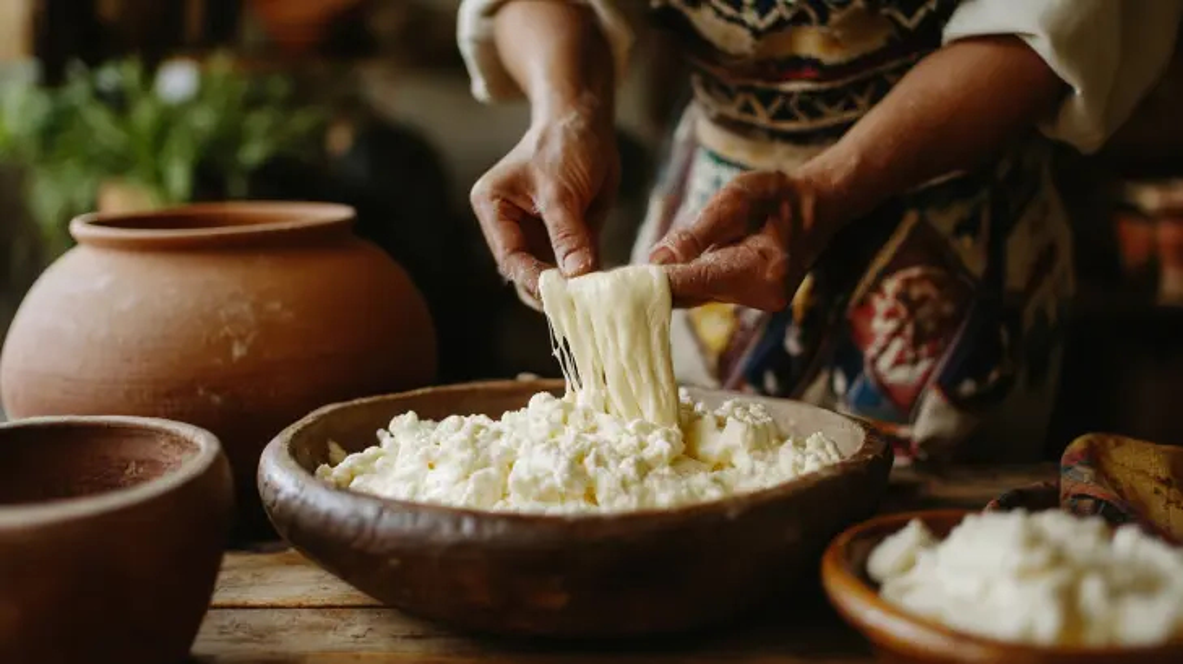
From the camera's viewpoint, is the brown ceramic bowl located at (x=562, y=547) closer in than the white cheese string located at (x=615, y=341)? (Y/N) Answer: Y
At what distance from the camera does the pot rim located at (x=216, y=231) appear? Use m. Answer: The pot rim located at (x=216, y=231) sits about 1.253 metres away.
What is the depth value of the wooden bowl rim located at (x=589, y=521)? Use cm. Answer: That's 95.0 centimetres.
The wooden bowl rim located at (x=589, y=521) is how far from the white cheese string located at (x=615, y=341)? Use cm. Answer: About 23.8 centimetres apart.
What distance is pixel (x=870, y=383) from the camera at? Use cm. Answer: 147.6 centimetres or so.
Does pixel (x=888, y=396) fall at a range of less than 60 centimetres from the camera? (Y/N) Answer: N
